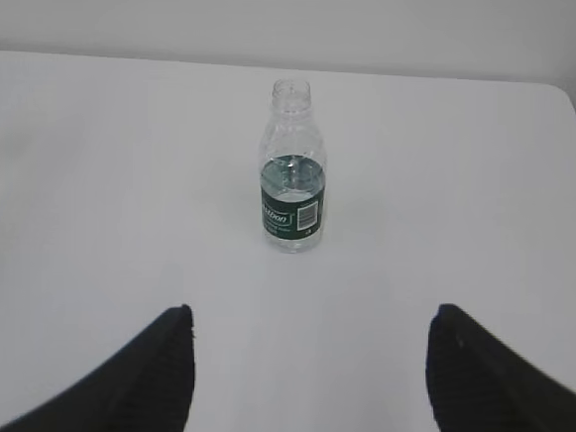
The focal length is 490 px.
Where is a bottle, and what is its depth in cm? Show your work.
Location: (291, 148)
Edge pixels: (260, 165), (325, 165)
Size in the image = 325 - 260 = 65 px
Real size ≈ 5.4 cm
Depth = focal length · real size / size in the image = 490 · 5.4 / 65 = 40.7 cm
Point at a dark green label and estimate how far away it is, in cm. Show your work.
Location: (287, 220)
Edge pixels: (263, 214), (321, 214)
Size in the image = 321 - 263 = 58 px
Real size ≈ 5.2 cm
Depth = focal length · real size / size in the image = 490 · 5.2 / 58 = 43.9 cm
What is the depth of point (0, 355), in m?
0.392
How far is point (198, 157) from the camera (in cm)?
55.6
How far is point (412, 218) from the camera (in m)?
0.504
